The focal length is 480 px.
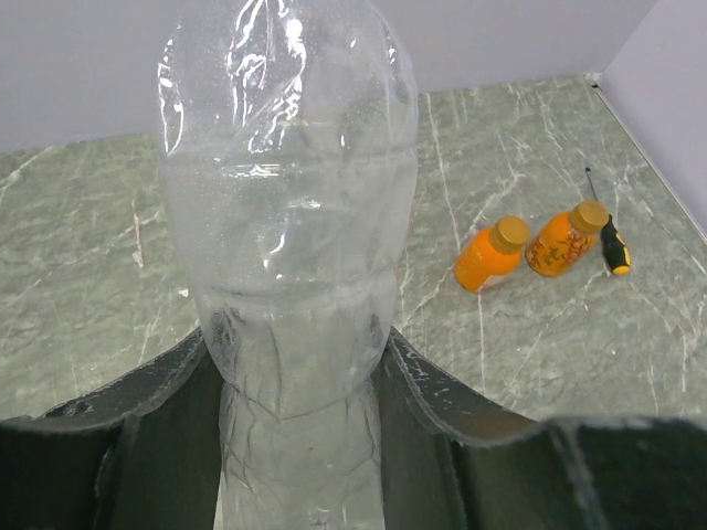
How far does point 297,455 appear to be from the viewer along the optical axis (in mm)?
103

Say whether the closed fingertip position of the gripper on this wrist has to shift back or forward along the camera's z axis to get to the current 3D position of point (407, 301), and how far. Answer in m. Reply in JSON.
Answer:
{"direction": "forward", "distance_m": 0.484}

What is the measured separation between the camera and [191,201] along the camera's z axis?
0.086 meters

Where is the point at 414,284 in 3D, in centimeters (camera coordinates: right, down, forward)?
(8.1, 2.6, 64.6)

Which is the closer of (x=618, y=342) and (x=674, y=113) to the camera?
(x=618, y=342)

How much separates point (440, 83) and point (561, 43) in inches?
8.71

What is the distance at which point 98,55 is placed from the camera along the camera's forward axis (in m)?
0.566

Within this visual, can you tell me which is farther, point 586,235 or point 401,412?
point 586,235

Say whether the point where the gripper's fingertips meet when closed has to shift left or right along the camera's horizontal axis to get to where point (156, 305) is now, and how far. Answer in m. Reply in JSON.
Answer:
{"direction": "left", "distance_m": 0.226}

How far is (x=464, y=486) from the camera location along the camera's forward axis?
0.055m

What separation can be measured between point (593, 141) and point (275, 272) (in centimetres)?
88.7

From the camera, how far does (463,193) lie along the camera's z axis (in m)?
0.733

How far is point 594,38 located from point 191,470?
97.9 cm

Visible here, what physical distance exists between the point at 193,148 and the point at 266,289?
0.095 feet

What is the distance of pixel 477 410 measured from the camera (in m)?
0.077

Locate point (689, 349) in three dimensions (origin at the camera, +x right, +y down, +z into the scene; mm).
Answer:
(460, 116, 675)

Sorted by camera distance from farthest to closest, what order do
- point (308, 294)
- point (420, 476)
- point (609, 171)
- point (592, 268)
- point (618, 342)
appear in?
point (609, 171), point (592, 268), point (618, 342), point (308, 294), point (420, 476)

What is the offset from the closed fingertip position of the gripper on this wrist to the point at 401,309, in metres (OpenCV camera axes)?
(0.076, 0.040, 0.477)

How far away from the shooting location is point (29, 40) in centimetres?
52.2

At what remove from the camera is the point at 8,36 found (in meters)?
0.511

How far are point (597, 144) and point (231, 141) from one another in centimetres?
88.9

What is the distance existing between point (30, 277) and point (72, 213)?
0.099m

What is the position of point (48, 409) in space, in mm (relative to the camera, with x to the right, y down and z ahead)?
(-332, 157, 494)

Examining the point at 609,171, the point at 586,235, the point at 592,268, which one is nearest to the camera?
the point at 586,235

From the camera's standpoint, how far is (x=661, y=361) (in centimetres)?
65.8

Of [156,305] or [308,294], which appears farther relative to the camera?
[156,305]

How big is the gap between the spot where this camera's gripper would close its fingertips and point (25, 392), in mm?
505
